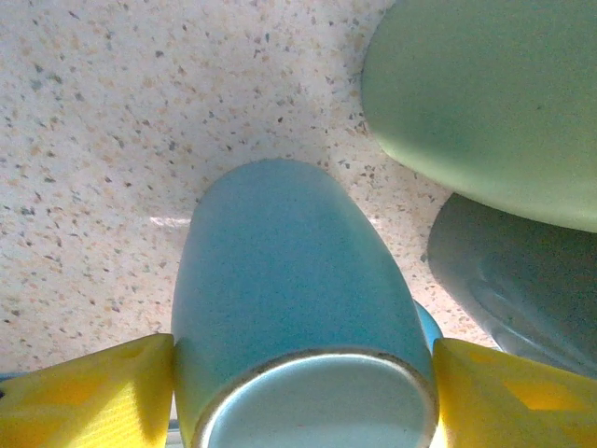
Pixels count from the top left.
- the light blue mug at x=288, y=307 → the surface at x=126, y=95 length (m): 0.11
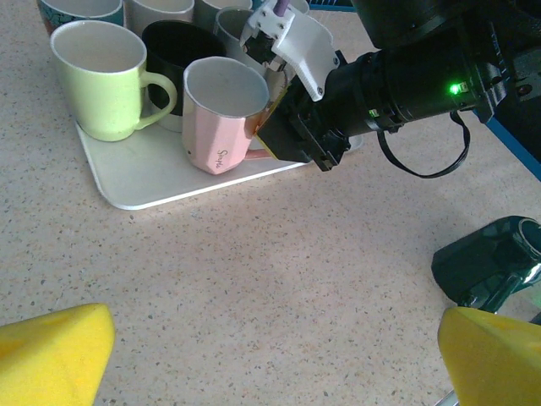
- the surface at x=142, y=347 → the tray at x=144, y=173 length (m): 0.18
